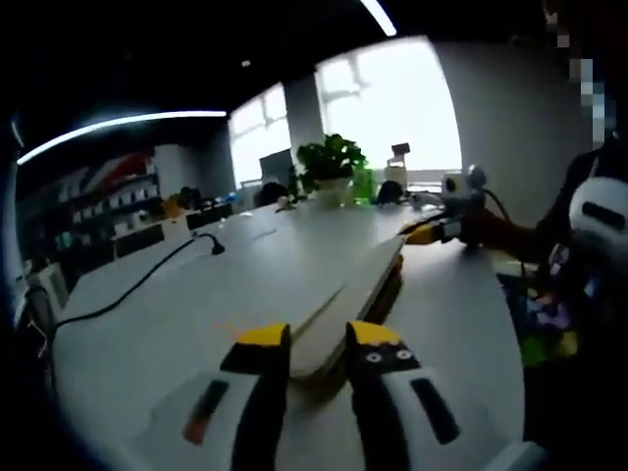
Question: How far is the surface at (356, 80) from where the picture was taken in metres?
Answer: I'd estimate 2.18 m.

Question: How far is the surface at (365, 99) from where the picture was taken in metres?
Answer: I'd estimate 2.23 m.

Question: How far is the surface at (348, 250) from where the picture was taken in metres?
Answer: I'd estimate 0.40 m.

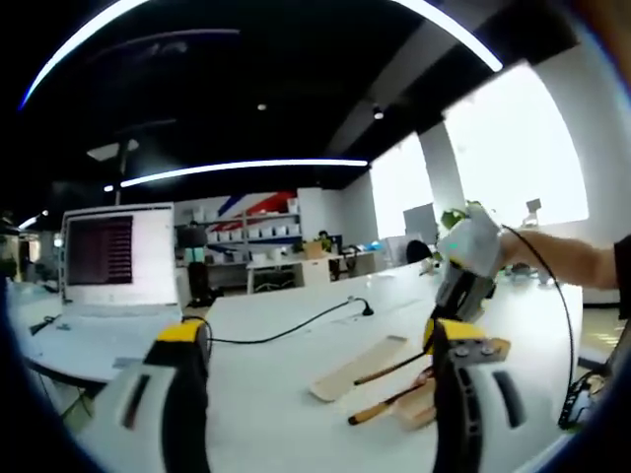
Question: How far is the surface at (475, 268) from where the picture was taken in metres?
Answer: I'd estimate 0.18 m.

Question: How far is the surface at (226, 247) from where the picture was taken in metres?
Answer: I'd estimate 4.76 m.

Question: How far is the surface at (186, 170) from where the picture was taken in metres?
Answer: I'd estimate 3.15 m.

